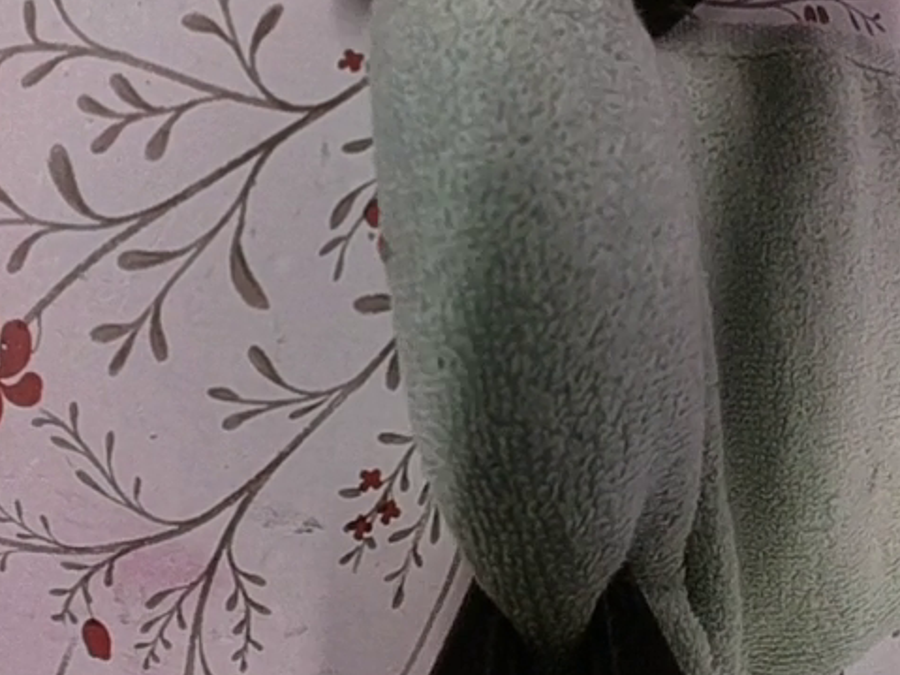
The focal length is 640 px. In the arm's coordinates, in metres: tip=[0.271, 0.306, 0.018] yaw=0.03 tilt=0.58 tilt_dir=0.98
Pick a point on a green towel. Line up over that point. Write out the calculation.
Green towel: at (791, 318)
Going straight down, the gripper lands at: (554, 575)
Gap right in the picture ≈ 0.055 m
Gap up in the picture ≈ 0.038 m
Picture right, in the arm's axes = (cos(yaw), sin(yaw)) = (cos(0.03), sin(0.03)) = (1.000, 0.030)
Picture up, in the arm's axes = (-sin(yaw), cos(yaw)) = (-0.030, 1.000)
Move = gap right × picture right + gap up × picture up = 0.055 × (1.000, 0.030) + 0.038 × (-0.030, 1.000) = (0.054, 0.040) m
Target = tip + move = (0.271, 0.306) + (0.054, 0.040) = (0.325, 0.346) m
Length of the move = √(0.054² + 0.040²) = 0.067 m
Lined up before the move (within 0.02 m)? 0.067 ≥ 0.02, so no
